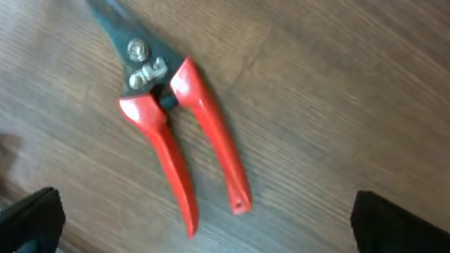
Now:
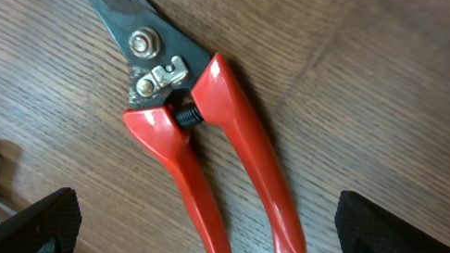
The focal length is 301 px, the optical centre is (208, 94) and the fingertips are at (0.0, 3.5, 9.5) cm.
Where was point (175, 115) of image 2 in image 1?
[158, 100]
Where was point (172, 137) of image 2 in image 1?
[156, 116]
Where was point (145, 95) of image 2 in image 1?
[135, 88]
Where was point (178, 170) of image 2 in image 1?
[160, 140]
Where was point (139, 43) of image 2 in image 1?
[135, 49]
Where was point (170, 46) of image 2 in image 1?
[155, 53]
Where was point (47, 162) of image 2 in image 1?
[45, 150]
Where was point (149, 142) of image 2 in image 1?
[138, 120]
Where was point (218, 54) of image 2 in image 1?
[189, 57]
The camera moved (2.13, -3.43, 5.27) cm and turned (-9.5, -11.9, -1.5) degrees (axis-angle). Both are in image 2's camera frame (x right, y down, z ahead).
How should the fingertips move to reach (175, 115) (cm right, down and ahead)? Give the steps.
In image 1: (158, 100)
Lens distortion: small
Without the rotation = (158, 100) rotated by (9.5, 11.9, 1.5) degrees = (221, 49)
Shift in y = 49 - 115 = -66 px
Pixels from centre = 49 - 94 = -45 px
Depth = (focal length · move down - pixels from centre · move ahead) / shift = (301 · (-3.43) - (-45) · 5.27) / (-66) = (-1032.43 - (-237.15)) / (-66) = -795.28 / (-66) = 12.0 cm
Right of the camera = (x - centre x) · depth / focal length = (175 - 208) · 12.0 / 301 = -1.3 cm
Down from the camera = (y - centre y) · depth / focal length = (115 - 94) · 12.0 / 301 = 0.8 cm
From the fingertips = (right, down, depth) - fingertips = (-1.3, 0.8, 12.0) - (0.0, 3.5, 9.5) = (-1.3, -2.7, 2.5) cm
If I closed now, would that point be between the fingertips? no
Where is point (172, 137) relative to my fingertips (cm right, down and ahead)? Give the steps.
In image 1: (156, 116)
Lens distortion: small
Without the rotation = (156, 116) rotated by (9.5, 11.9, 1.5) degrees = (219, 65)
Shift in y = 65 - 137 = -72 px
Pixels from centre = 65 - 94 = -29 px
Depth = (focal length · move down - pixels from centre · move ahead) / shift = (301 · (-3.43) - (-29) · 5.27) / (-72) = (-1032.43 - (-152.83)) / (-72) = -879.6 / (-72) = 12.2 cm
Right of the camera = (x - centre x) · depth / focal length = (172 - 208) · 12.2 / 301 = -1.5 cm
Down from the camera = (y - centre y) · depth / focal length = (137 - 94) · 12.2 / 301 = 1.7 cm
From the fingertips = (right, down, depth) - fingertips = (-1.5, 1.7, 12.2) - (0.0, 3.5, 9.5) = (-1.5, -1.8, 2.7) cm
If I closed now, would that point be between the fingertips? no
